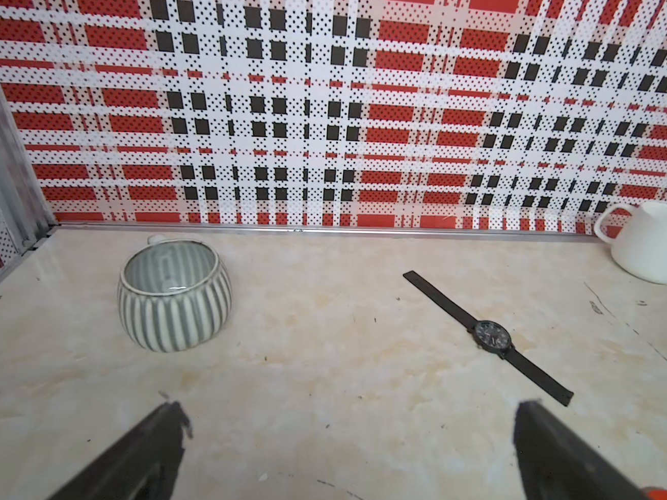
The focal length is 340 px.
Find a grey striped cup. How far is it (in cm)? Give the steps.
Position in the image: (176, 314)
Edge pixels: (168, 240), (180, 350)
Span in the image = √((180 − 168)² + (350 − 240)²) = 111 px
Actual span ≈ 10.8 cm
Depth = focal length × actual span ÷ span in the image = 340 × 10.8 ÷ 111 = 33.1 cm
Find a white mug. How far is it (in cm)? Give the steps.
Position in the image: (659, 241)
Edge pixels: (629, 272), (663, 203)
Span in the image = √((663 − 629)² + (272 − 203)²) = 77 px
Actual span ≈ 11.3 cm
Depth = focal length × actual span ÷ span in the image = 340 × 11.3 ÷ 77 = 49.9 cm
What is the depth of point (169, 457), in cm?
8.9
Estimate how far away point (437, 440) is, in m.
0.297
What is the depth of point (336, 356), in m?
0.357
